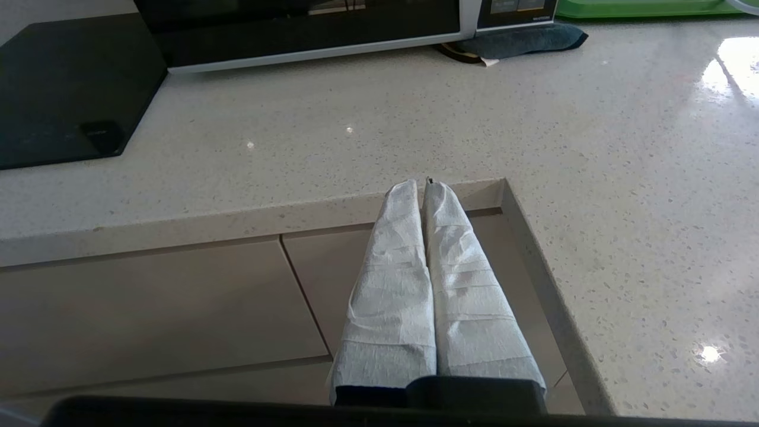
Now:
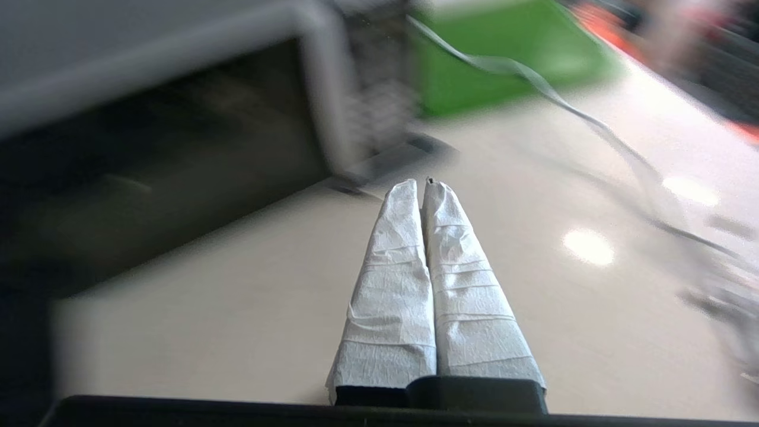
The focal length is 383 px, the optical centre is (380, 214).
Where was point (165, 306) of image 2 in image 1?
[234, 97]
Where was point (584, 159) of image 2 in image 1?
out of view
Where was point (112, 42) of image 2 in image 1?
out of view
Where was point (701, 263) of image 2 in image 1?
out of view
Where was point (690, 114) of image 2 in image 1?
out of view
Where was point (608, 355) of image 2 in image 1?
out of view
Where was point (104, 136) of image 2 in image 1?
out of view
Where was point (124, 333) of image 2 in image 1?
[189, 107]
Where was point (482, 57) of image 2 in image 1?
out of view
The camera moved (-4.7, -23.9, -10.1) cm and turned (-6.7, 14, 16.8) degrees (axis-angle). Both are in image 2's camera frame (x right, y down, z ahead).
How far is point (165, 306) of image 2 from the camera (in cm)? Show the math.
Match in image 1: (234, 97)
Lens distortion: small
Corrected for the turn = (234, 97) rotated by (6.7, -14, -16.8) degrees = (62, 97)
Parallax in y = 97 - 306 = -209 px
Pixels from centre = 97 - 214 = -117 px
Depth = (focal length * move down - pixels from centre * move ahead) / parallax = (383 * (-23.9) - (-117) * (-10.1)) / (-209) = (-9153.7 - 1181.7) / (-209) = -10335.4 / (-209) = 49.5 cm
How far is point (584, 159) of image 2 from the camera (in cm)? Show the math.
Match in image 1: out of view, so can't triangulate
Estimated depth ~ 58.3 cm
